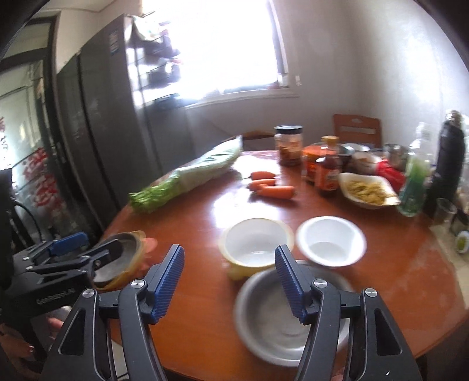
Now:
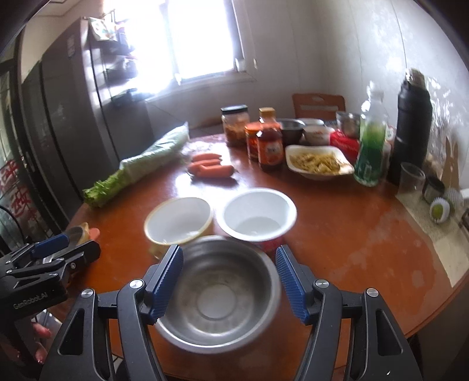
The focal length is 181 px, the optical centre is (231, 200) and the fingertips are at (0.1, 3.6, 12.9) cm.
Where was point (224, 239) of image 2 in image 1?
[306, 263]
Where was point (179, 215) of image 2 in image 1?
[252, 234]
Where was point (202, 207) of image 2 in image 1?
[275, 230]
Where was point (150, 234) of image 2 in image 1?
[228, 252]
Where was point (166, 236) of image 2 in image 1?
[240, 254]
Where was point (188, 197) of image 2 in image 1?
[260, 218]
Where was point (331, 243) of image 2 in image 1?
[381, 268]
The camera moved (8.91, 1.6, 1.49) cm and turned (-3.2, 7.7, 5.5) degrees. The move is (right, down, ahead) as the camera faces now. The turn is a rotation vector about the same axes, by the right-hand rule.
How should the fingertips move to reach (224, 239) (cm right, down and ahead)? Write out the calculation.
Same point in image 1: (306, 263)
Lens distortion: too large to triangulate
Depth by eye ≈ 22.7 cm
Right of the camera = (x - centre x) * depth / focal length = (224 - 231) * 22.7 / 181 = -0.9 cm
Down from the camera = (y - centre y) * depth / focal length = (239 - 200) * 22.7 / 181 = 4.9 cm
Offset = (right, down, depth) - fingertips = (-0.9, 4.9, 22.7) - (0.1, 3.6, 12.9) = (-1.0, 1.3, 9.8) cm
Would closing now pinch that exact spot? no
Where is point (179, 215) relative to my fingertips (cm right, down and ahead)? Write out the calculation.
Same point in image 1: (252, 234)
Lens distortion: small
With the camera's turn undone = (252, 234) rotated by (3.2, -7.7, -5.5) degrees = (230, 222)
Shift in x = 230 - 179 = 51 px
Pixels from centre = 230 - 231 = -1 px
Depth = (focal length * move right - pixels from centre * move ahead) / shift = (181 * 8.91 - (-1) * 1.49) / 51 = (1612.71 - (-1.49)) / 51 = 1614.2 / 51 = 31.7 cm
Right of the camera ≈ -9.3 cm
Down from the camera ≈ 2.6 cm
Offset = (right, down, depth) - fingertips = (-9.3, 2.6, 31.7) - (0.1, 3.6, 12.9) = (-9.4, -1.0, 18.8) cm
Would closing now pinch that exact spot? no
